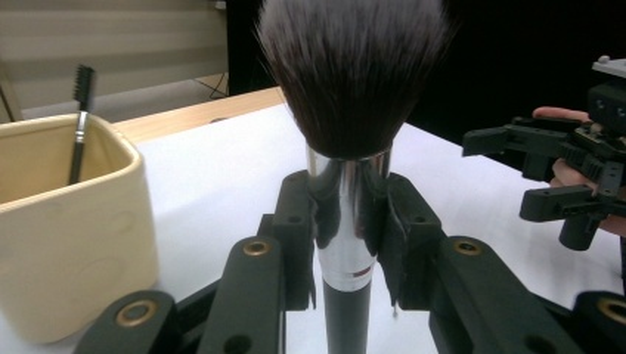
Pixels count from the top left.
The thin spoolie brush seen at (81,95) is further than the silver ferrule seen at (346,221) by how much? Use inches.
4.2
The spot at pixel (95,39) is further than the dark bristles seen at (352,67) by how much? Use inches.
46.2
The spot at pixel (234,207) is further than the spot at pixel (399,319) by how much? Use inches.
2.8
The spot at pixel (78,22) is further than the spot at pixel (350,46) by how much? Use inches.
43.8
The spot at pixel (247,74) is further than the spot at pixel (390,204) by how much? Use inches.
52.8
Let me check the distance from the thin spoolie brush seen at (81,95) to the dark bristles seen at (352,67). Use inches.
7.9
